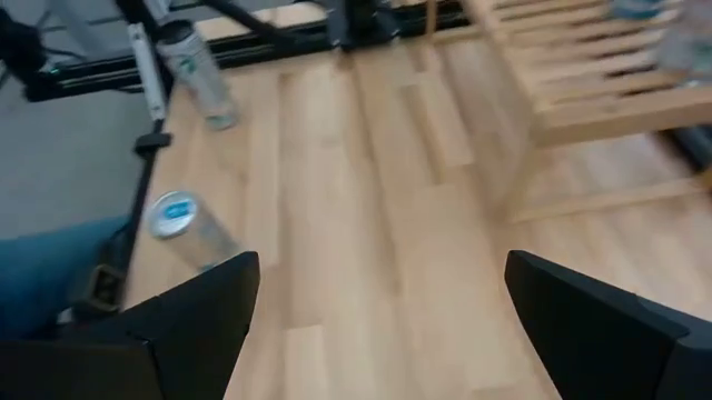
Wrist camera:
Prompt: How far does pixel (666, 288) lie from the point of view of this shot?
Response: 376 mm

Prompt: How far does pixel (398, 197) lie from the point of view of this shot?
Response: 473 mm

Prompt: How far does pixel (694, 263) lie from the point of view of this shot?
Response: 386 mm

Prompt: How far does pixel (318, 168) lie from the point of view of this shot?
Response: 515 mm

